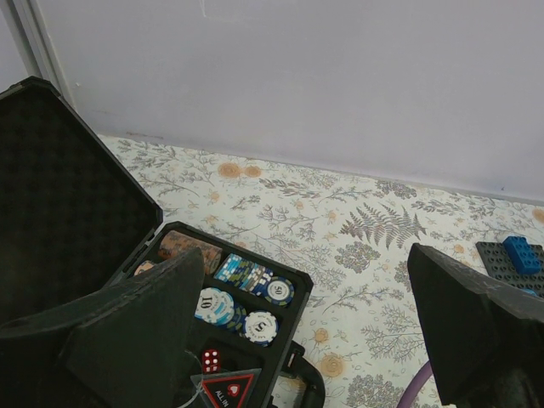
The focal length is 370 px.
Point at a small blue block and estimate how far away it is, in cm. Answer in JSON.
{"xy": [525, 261], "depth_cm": 59.1}
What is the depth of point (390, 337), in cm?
48.9
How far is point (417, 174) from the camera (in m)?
0.716
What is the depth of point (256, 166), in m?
0.657
